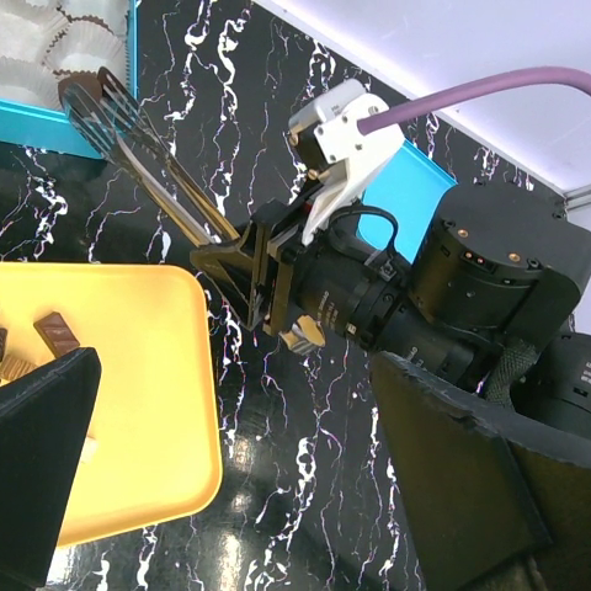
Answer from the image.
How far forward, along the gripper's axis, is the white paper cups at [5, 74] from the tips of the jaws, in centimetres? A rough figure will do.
31
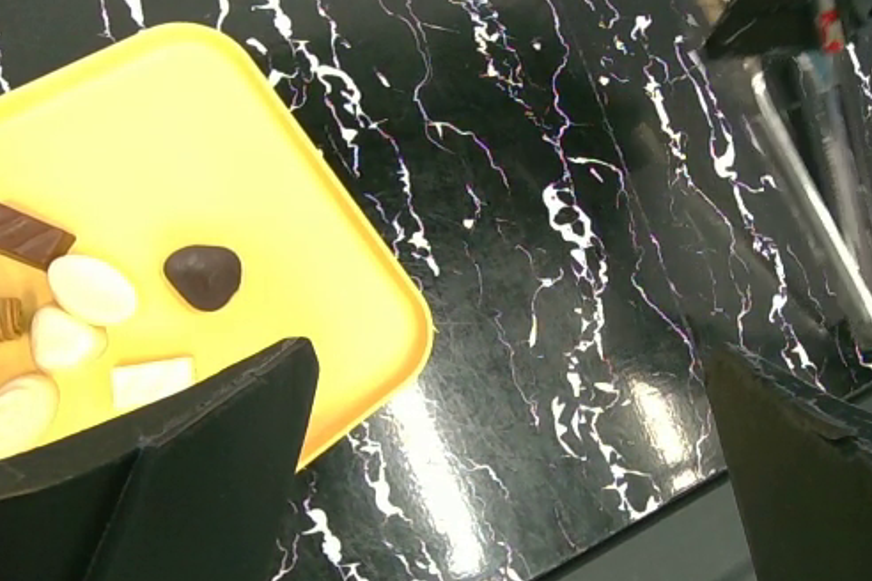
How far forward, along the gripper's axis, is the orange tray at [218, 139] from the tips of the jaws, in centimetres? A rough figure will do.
20
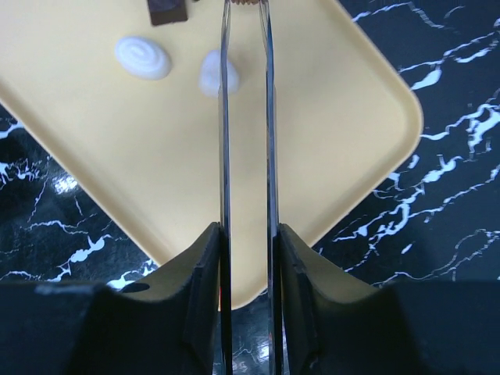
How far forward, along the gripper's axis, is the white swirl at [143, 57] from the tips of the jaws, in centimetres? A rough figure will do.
12
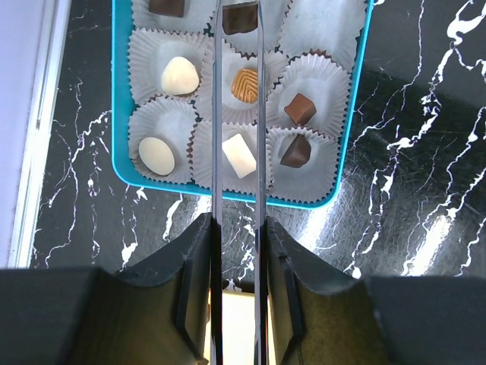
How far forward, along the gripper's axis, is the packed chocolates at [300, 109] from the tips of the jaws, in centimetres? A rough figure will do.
12
